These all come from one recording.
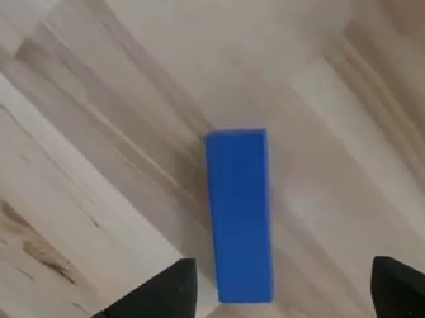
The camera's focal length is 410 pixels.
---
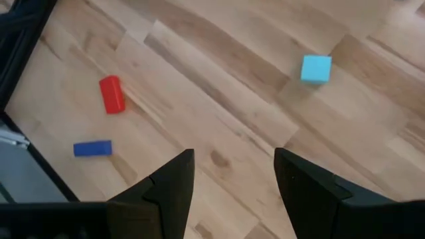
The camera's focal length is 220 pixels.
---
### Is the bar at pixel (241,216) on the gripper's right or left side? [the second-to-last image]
left

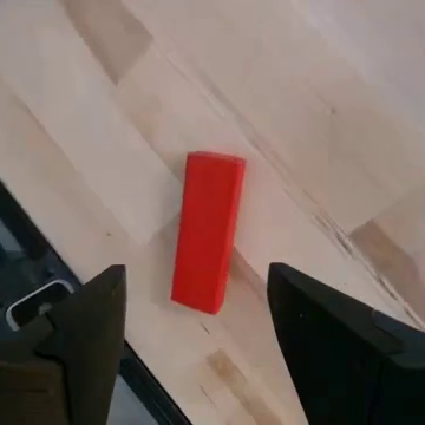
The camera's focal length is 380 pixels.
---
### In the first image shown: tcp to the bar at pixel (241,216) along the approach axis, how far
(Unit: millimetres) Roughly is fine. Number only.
70

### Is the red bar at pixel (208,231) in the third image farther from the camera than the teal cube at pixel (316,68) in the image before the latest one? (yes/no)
No.

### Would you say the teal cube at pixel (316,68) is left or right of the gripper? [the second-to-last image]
right

